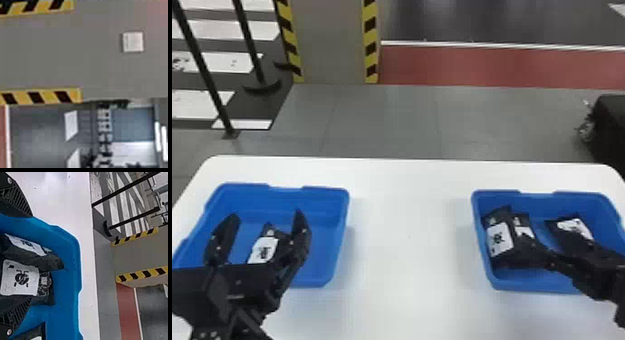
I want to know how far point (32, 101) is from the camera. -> 2.34 m
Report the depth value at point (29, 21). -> 2.36 m
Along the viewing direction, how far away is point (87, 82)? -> 2.30 m
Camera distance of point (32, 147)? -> 4.37 m
